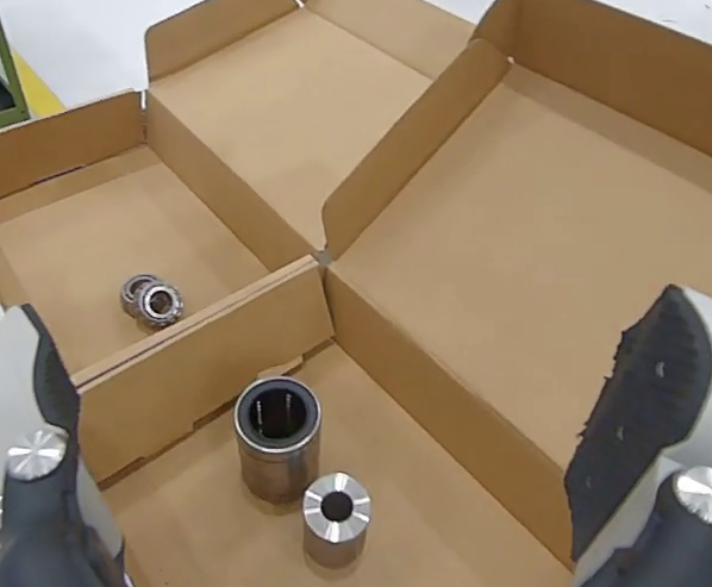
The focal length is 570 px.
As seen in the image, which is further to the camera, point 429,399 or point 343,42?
point 343,42

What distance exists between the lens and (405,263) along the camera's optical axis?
395 millimetres

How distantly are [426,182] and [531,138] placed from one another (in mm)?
77

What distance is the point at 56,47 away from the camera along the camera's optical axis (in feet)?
6.58

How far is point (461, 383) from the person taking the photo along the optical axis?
355mm

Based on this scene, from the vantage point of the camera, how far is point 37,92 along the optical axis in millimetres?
1791

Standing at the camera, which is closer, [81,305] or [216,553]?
[216,553]

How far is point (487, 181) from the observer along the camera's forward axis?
0.39 metres

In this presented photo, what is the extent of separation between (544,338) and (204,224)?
0.33m

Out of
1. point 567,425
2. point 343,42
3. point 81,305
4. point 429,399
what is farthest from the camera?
point 343,42

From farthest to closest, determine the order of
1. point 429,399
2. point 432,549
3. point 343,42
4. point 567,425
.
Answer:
point 343,42 → point 429,399 → point 432,549 → point 567,425

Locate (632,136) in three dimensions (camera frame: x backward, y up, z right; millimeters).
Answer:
(-361, 101, 176)

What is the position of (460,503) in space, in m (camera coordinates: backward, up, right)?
(-0.376, -0.136, 0.066)

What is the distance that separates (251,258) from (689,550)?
46.6cm

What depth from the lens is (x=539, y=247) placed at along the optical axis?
363 millimetres

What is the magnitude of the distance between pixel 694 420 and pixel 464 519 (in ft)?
1.04

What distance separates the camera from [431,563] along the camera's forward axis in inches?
13.76

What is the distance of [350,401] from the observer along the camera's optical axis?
1.379 feet

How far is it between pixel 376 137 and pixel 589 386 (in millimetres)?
278

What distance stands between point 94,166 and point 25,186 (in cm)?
6.9

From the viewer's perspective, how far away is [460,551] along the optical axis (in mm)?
355

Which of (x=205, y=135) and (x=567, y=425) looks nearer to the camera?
(x=567, y=425)

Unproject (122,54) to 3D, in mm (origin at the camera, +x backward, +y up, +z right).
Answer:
(-2002, 865, -852)
